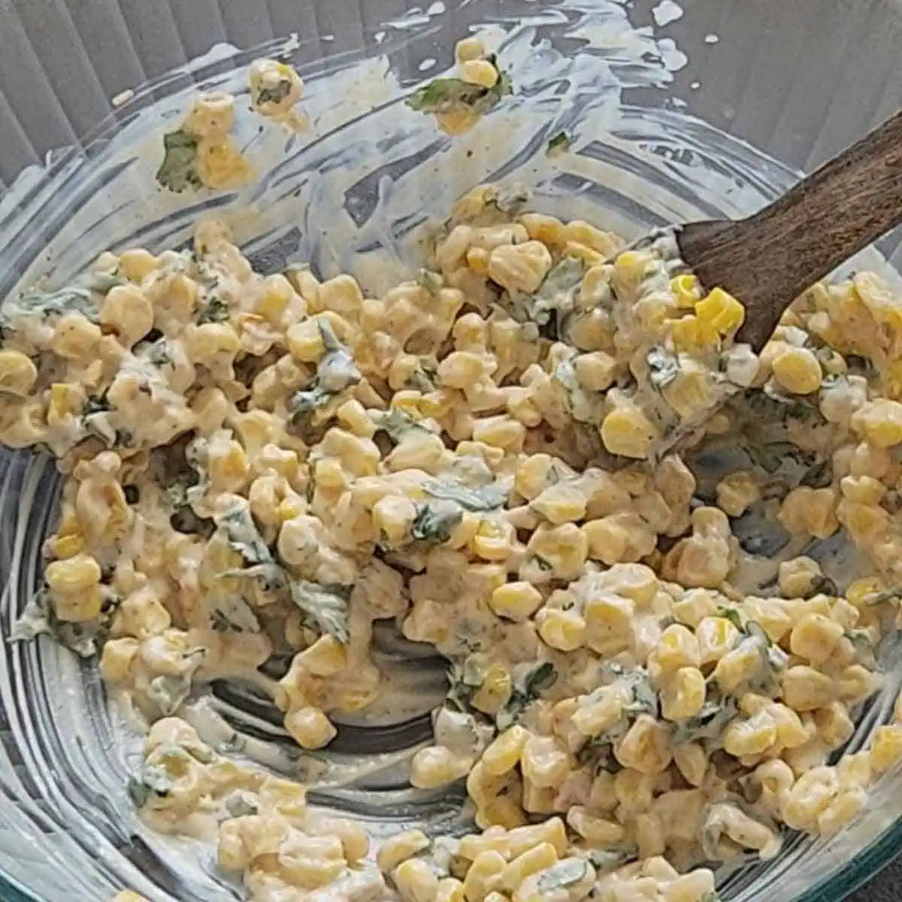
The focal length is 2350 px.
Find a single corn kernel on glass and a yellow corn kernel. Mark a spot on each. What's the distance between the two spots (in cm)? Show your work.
Single corn kernel on glass: pixel (73, 574), depth ≈ 38.2 cm
Yellow corn kernel: pixel (519, 265), depth ≈ 39.6 cm
Offset across the image ≈ 8.9 cm
Depth offset = 39.6 - 38.2 = 1.4 cm
Straight-line distance = √(offset across the image² + depth offset²) = √(8.9² + 1.4²) = 9.0 cm
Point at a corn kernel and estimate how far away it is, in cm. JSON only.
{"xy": [628, 432], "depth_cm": 37.5}
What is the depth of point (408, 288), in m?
0.404
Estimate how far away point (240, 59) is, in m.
0.411
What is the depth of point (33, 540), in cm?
39.6
